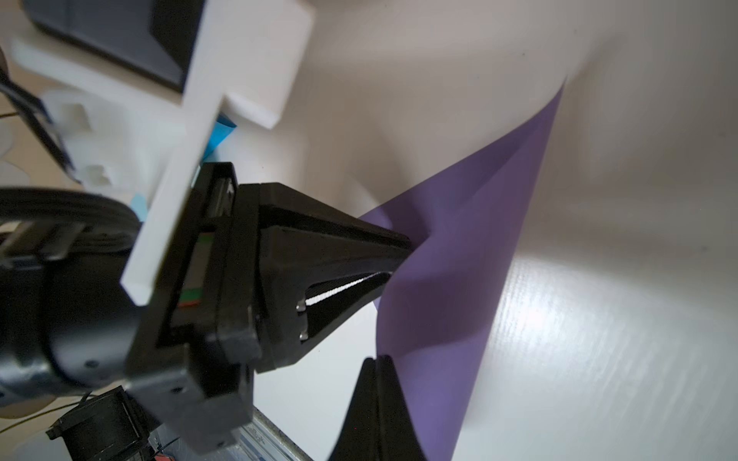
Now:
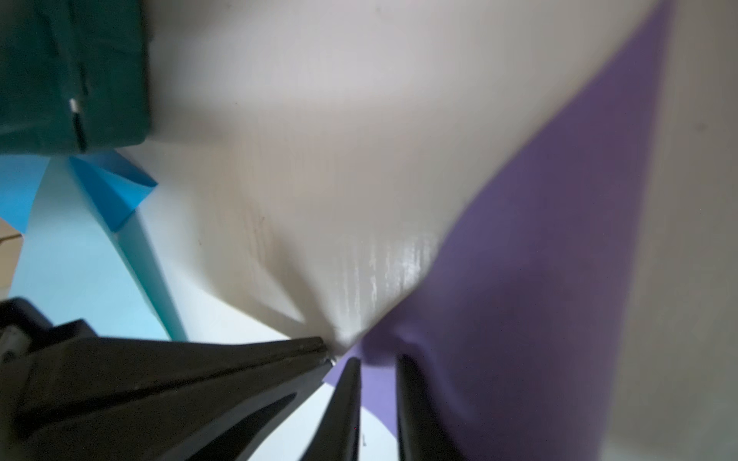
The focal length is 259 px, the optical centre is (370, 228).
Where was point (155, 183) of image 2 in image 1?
[235, 126]
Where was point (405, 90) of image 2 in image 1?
[388, 49]
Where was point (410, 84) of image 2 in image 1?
[390, 46]
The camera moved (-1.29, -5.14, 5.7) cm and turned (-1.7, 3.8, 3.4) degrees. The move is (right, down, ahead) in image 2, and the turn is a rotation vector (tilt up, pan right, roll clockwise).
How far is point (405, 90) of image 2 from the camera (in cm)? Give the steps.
Same point in image 1: (388, 49)
Lens distortion: small, but non-square pixels can throw off triangulation
Depth: about 6.3 cm
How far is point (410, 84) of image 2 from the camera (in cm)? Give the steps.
Same point in image 1: (390, 46)
Lens distortion: small, but non-square pixels can throw off triangulation
Depth: about 6.2 cm
